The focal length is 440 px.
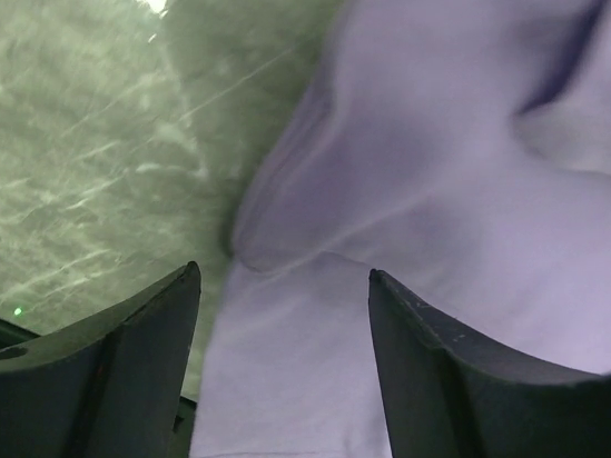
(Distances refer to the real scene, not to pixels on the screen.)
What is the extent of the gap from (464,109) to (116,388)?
0.416ft

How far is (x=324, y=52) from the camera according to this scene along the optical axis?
12.9 cm

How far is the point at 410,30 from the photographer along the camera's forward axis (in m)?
0.127

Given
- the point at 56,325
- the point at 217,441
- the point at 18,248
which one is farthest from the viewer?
the point at 217,441

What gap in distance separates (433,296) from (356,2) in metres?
0.124

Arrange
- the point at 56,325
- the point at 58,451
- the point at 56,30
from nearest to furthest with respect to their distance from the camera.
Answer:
the point at 58,451 → the point at 56,30 → the point at 56,325

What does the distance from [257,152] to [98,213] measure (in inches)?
2.54

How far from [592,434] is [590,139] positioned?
0.455 feet

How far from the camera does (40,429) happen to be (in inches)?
2.37

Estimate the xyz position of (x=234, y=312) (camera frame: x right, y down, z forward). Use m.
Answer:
(-0.032, 0.037, 0.193)

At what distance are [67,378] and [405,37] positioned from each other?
0.395 ft

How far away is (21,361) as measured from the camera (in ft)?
0.220

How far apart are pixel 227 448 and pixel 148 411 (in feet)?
0.579

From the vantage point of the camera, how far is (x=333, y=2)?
0.398 ft

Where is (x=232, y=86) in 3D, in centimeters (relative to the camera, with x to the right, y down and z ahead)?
(-2.3, -4.4, 13.4)

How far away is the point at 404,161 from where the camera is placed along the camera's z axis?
0.152 meters

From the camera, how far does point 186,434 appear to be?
245 millimetres

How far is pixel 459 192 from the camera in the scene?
0.526 ft

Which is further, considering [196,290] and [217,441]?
[217,441]

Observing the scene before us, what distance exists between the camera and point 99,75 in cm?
13.0

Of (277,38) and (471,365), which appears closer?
(471,365)

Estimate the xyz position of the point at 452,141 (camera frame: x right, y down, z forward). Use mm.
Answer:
(50, -30, 148)

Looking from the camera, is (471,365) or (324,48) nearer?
(471,365)
